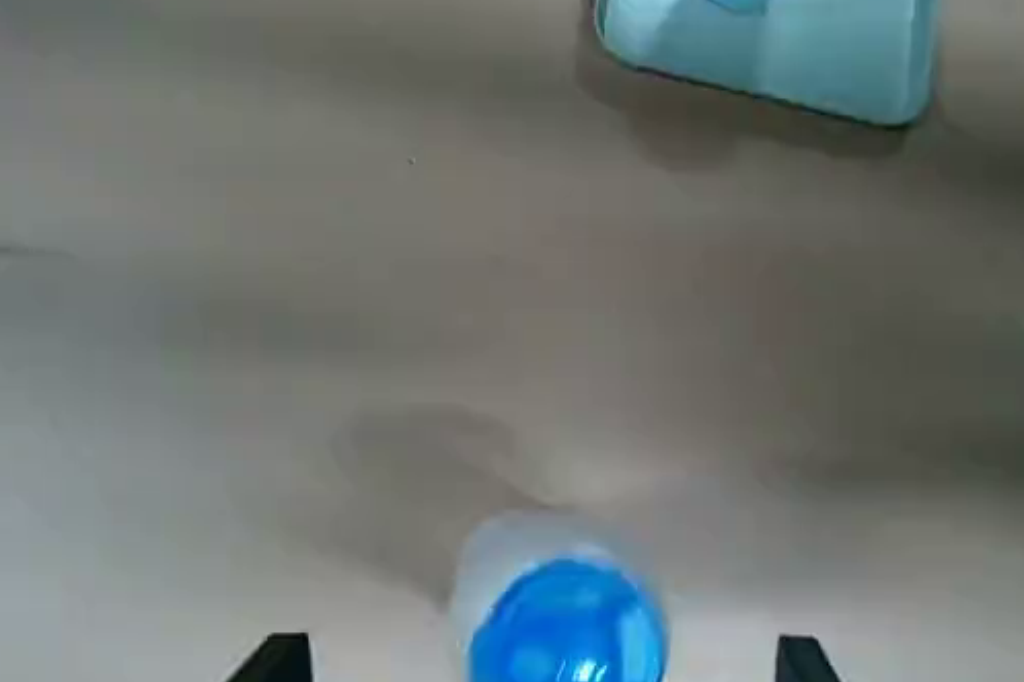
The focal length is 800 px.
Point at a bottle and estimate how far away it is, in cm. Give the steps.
Location: (558, 625)
Edges: (463, 650), (658, 602)
Size in the image = sqrt((658 - 463)^2 + (650 - 602)^2) = 201 px
Physical size ≈ 7.0 cm
Distance = focal length * physical size / size in the image = 800 * 7.0 / 201 = 27.9 cm
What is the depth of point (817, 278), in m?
0.56
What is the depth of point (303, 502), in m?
0.49
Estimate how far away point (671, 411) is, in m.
0.54
